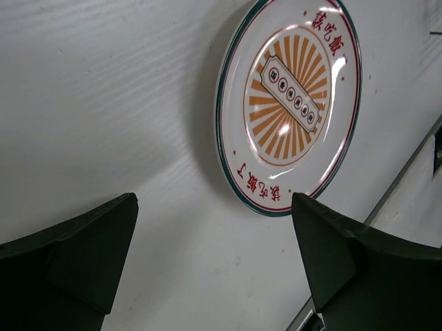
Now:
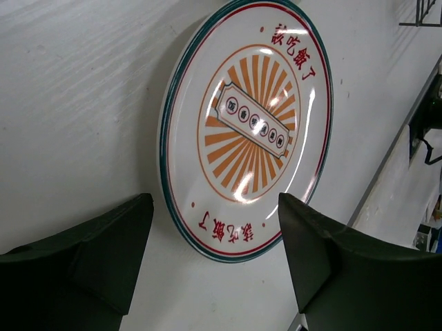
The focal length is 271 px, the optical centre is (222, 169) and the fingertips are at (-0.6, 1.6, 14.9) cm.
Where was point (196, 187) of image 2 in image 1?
[238, 139]
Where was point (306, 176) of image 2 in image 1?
[329, 157]
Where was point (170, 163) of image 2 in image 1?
[222, 111]
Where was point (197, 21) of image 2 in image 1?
[252, 0]
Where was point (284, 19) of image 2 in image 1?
[324, 7]
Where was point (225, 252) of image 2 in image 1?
[256, 202]
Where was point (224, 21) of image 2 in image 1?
[275, 0]
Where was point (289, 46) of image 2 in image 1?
[326, 32]
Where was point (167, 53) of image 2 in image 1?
[228, 22]
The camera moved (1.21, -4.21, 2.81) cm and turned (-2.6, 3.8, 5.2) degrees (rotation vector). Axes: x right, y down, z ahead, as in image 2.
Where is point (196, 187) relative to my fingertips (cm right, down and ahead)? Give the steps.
Match in image 1: (238, 139)
Lens distortion: small
With the camera's turn undone = (238, 139) rotated by (2.6, -3.8, -5.2) degrees = (217, 126)
Shift in y = 126 − 187 = -61 px
Pixels from centre = 126 − 169 = -43 px
Depth = (focal length × move down − pixels from centre × move ahead) ÷ shift = (271 × (-4.21) − (-43) × 2.81) ÷ (-61) = (-1140.91 − (-120.83)) ÷ (-61) = -1020.08 ÷ (-61) = 16.7 cm
Right of the camera = (x − centre x) × depth ÷ focal length = (196 − 222) × 16.7 ÷ 271 = -1.6 cm
Down from the camera = (y − centre y) × depth ÷ focal length = (187 − 169) × 16.7 ÷ 271 = 1.1 cm
Offset = (right, down, depth) − fingertips = (-1.6, 1.1, 16.7) − (-0.6, 1.6, 14.9) = (-1.0, -0.5, 1.8) cm
Is that point where the fingertips would close? maybe
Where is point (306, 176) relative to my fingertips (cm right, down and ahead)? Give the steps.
Match in image 1: (329, 157)
Lens distortion: small
With the camera's turn undone = (329, 157) rotated by (2.6, -3.8, -5.2) degrees = (307, 136)
Shift in y = 136 − 176 = -40 px
Pixels from centre = 136 − 169 = -33 px
Depth = (focal length × move down − pixels from centre × move ahead) ÷ shift = (271 × (-4.21) − (-33) × 2.81) ÷ (-40) = (-1140.91 − (-92.73)) ÷ (-40) = -1048.18 ÷ (-40) = 26.2 cm
Right of the camera = (x − centre x) × depth ÷ focal length = (306 − 222) × 26.2 ÷ 271 = 8.1 cm
Down from the camera = (y − centre y) × depth ÷ focal length = (176 − 169) × 26.2 ÷ 271 = 0.7 cm
Offset = (right, down, depth) − fingertips = (8.1, 0.7, 26.2) − (-0.6, 1.6, 14.9) = (8.7, -0.9, 11.3) cm
Is that point where the fingertips would close? no
